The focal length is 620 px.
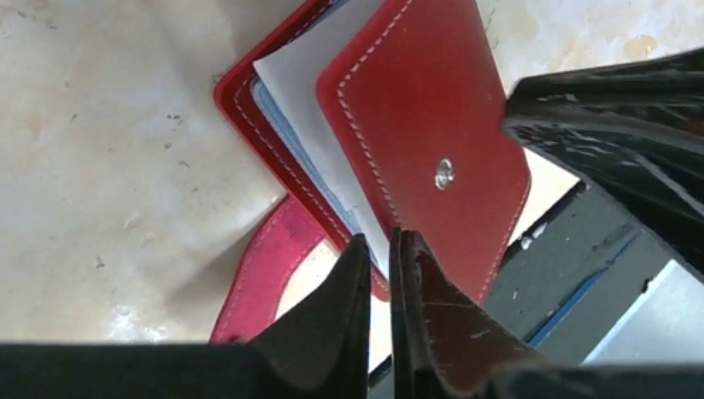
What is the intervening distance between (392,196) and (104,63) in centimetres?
7.1

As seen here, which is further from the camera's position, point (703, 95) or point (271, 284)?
point (271, 284)

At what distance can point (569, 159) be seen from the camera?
170mm

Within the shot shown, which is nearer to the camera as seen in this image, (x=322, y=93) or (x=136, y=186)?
(x=322, y=93)

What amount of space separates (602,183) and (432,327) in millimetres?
101

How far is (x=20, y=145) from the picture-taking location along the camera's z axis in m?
0.13

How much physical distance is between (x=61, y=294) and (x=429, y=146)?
0.10 m

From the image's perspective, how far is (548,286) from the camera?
0.965 feet

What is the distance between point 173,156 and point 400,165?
0.06m

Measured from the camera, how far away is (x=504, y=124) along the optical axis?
0.555ft

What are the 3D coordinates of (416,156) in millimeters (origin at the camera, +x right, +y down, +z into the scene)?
(16, -11, 153)

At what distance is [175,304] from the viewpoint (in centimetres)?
16.9

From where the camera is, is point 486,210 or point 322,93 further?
point 486,210

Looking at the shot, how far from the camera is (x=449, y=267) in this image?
0.18 meters

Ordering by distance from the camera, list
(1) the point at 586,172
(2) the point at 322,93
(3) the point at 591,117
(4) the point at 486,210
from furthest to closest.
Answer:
1. (4) the point at 486,210
2. (1) the point at 586,172
3. (3) the point at 591,117
4. (2) the point at 322,93

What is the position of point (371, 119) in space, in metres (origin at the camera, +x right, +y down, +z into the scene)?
(0.004, -0.018, 0.136)

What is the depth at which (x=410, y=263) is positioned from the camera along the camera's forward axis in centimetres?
12.1

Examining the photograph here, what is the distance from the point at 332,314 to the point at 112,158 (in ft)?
0.25

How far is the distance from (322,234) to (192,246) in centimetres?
4.1

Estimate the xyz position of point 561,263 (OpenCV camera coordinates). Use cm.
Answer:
(10.2, 3.1, 29.4)

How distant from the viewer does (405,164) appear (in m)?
0.15

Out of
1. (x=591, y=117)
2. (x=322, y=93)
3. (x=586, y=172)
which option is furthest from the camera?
(x=586, y=172)

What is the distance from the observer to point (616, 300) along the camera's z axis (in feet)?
1.12
